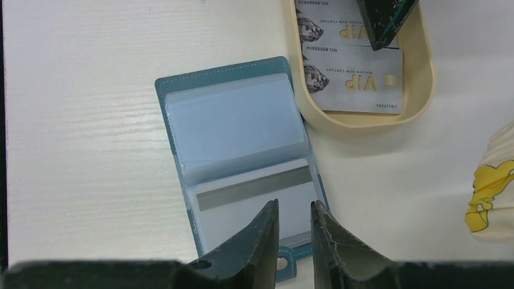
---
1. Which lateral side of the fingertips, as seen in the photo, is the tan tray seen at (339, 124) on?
right
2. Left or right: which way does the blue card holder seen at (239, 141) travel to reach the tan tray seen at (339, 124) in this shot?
right
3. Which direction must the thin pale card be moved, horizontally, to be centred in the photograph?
left
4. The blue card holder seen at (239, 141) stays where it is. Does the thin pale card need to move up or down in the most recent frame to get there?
down
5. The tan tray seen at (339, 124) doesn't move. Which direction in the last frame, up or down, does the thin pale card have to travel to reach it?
down
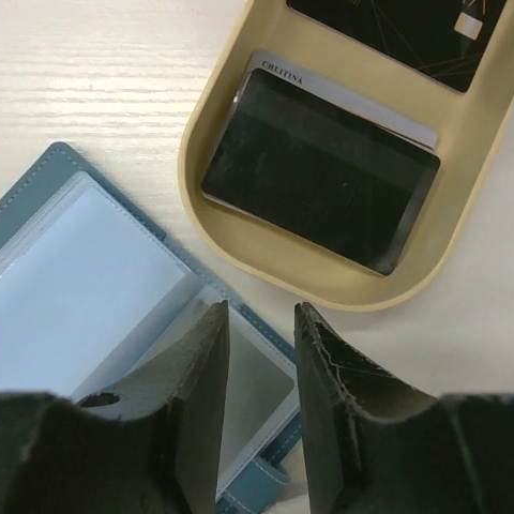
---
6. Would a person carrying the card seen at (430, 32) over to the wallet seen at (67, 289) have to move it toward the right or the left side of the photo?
left
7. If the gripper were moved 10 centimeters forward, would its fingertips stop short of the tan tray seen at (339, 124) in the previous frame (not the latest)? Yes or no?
no
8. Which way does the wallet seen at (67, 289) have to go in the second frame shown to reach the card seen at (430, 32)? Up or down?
up
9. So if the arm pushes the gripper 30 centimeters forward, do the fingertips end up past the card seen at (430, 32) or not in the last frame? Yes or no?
yes
